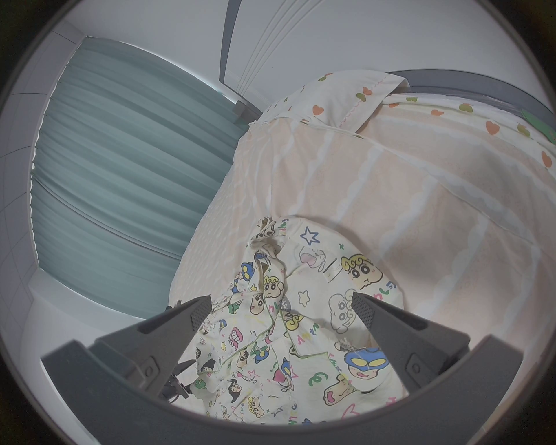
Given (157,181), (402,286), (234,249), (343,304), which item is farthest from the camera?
(157,181)

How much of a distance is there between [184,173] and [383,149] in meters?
1.54

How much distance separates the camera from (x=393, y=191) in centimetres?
14.6

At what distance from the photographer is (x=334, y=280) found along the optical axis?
0.17 meters

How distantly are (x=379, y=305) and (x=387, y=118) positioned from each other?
13.11 inches

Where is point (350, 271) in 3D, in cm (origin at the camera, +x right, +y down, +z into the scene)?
(8.3, 5.5, 15.6)

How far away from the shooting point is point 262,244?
23.4 centimetres

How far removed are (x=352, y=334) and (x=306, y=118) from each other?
0.34 m

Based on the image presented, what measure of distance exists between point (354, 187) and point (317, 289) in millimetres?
143

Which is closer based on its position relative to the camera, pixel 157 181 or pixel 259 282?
pixel 259 282

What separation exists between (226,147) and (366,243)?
1.52 metres

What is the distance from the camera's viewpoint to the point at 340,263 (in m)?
0.17

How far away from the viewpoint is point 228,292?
0.32 meters

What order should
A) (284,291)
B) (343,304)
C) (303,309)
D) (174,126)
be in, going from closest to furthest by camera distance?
(343,304) → (303,309) → (284,291) → (174,126)

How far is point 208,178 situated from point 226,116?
0.63 metres

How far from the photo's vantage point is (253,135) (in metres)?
0.45

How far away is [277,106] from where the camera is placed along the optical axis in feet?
1.58

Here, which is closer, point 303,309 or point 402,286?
point 402,286

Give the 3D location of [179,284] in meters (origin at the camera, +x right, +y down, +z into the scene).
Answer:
(-0.790, 0.491, 1.019)

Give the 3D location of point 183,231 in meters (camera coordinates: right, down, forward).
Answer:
(-1.026, 0.093, 1.477)

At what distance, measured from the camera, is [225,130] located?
125.5 cm

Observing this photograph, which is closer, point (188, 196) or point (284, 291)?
point (284, 291)

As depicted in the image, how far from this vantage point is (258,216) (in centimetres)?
35.8
